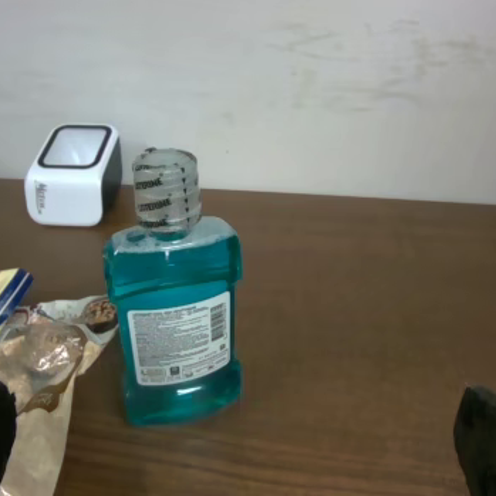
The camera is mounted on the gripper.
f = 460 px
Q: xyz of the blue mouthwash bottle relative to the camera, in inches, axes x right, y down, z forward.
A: (-1.2, 0.3, 9.4)
